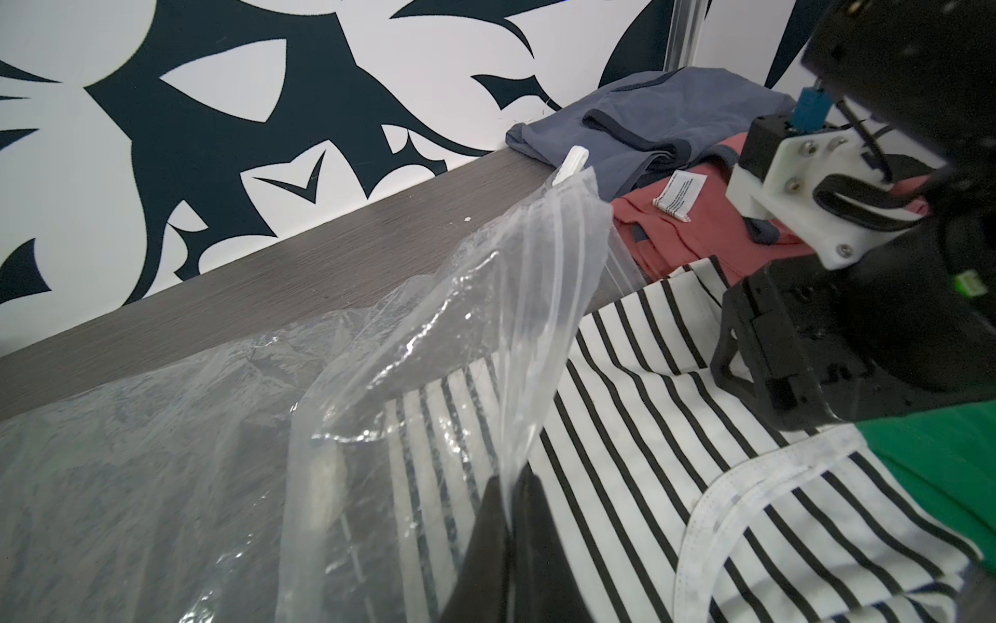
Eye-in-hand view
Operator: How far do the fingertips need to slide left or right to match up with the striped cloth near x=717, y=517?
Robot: 4.4 in to the right
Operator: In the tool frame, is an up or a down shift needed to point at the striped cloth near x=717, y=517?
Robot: down
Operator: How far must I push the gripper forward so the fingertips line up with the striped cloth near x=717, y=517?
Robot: 2.1 in
